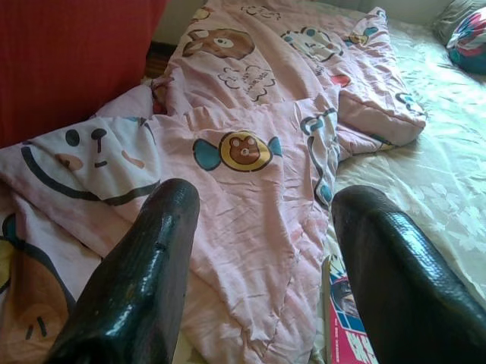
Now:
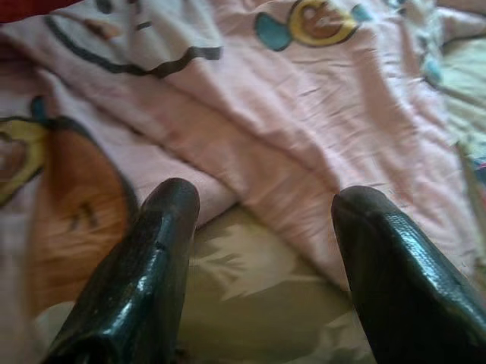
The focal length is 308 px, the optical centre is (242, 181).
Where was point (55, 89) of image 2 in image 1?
[25, 216]
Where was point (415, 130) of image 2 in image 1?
[294, 252]
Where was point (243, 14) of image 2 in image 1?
[185, 139]
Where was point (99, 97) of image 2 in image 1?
[60, 220]
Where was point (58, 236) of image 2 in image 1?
[15, 343]
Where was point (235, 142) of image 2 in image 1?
hidden
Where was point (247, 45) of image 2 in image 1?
[185, 164]
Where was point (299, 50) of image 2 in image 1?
[225, 171]
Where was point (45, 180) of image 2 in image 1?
[10, 294]
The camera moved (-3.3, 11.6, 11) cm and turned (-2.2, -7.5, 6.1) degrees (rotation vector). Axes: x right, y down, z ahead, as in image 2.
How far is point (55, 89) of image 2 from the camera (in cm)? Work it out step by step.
Match in image 1: (25, 216)
Lens distortion: small
Without the rotation = (25, 216) rotated by (2.2, 7.5, -6.1) degrees = (85, 221)
Disparity in y = 221 - 89 = 132 px
Pixels from centre = 221 - 181 = 40 px
Depth = (focal length × move down - pixels from centre × move ahead) / disparity = (308 × 11.6 - 40 × 11) / 132 = (3572.8 - 440) / 132 = 3132.8 / 132 = 23.7 cm
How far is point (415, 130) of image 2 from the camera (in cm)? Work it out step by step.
Match in image 1: (294, 252)
Lens distortion: small
Without the rotation = (294, 252) rotated by (2.2, 7.5, -6.1) degrees = (343, 234)
Disparity in y = 234 - 130 = 104 px
Pixels from centre = 234 - 181 = 53 px
Depth = (focal length × move down - pixels from centre × move ahead) / disparity = (308 × 11.6 - 53 × 11) / 104 = (3572.8 - 583) / 104 = 2989.8 / 104 = 28.7 cm
